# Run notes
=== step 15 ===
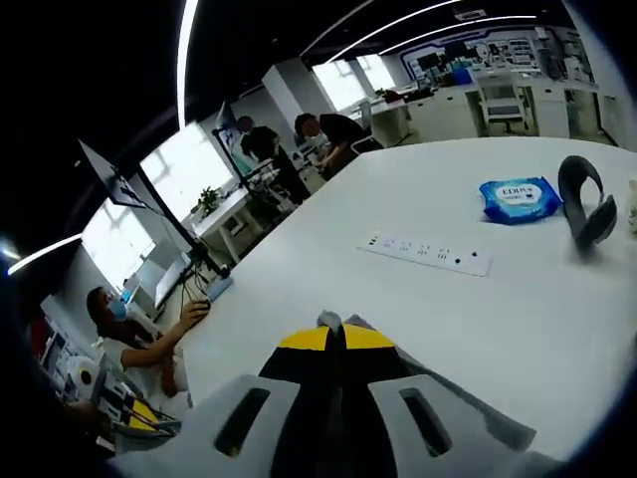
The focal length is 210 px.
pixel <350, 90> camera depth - 473.2 cm
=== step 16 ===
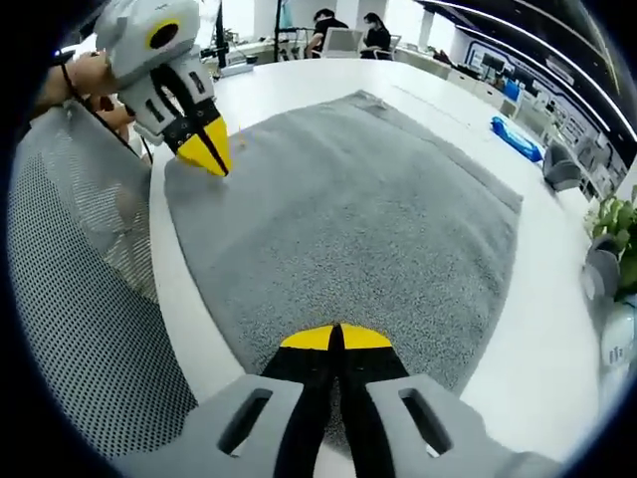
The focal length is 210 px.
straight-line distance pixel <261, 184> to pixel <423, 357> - 19.8 cm
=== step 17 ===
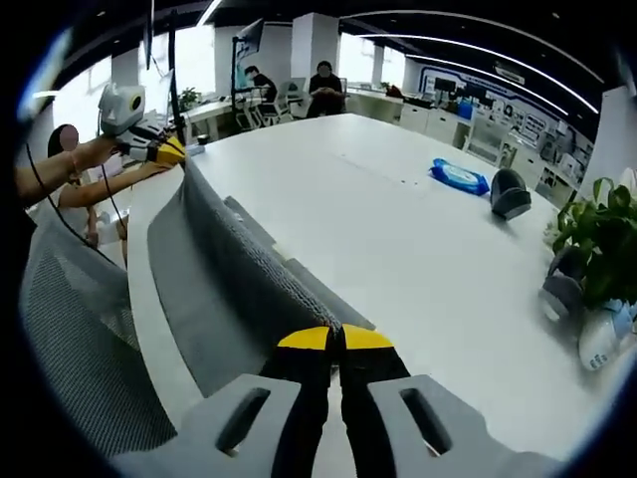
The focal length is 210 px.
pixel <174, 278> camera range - 23.4 cm
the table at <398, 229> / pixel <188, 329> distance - 34.4 cm
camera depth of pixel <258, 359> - 17.3 cm
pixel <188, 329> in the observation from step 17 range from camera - 19.0 cm
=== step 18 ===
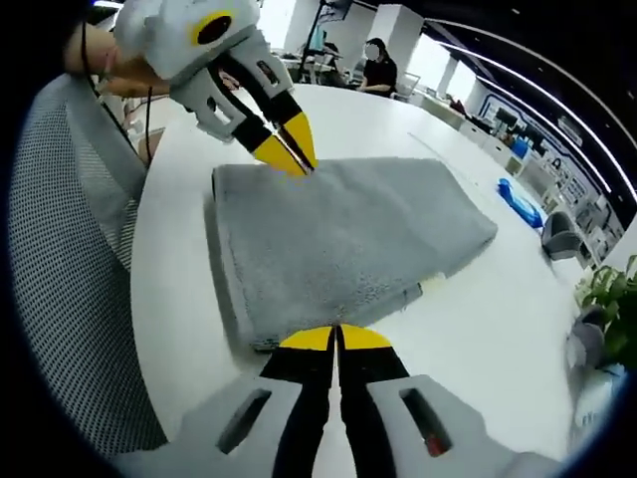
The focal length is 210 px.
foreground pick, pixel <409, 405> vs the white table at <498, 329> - Pixel <409, 405>
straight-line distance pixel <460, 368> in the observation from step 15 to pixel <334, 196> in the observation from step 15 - 69.0 cm
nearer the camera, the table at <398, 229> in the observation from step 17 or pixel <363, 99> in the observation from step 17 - The table at <398, 229> in the observation from step 17
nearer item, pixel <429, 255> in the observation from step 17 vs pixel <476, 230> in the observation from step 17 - Pixel <429, 255> in the observation from step 17
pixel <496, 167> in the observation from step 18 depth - 62.3 cm
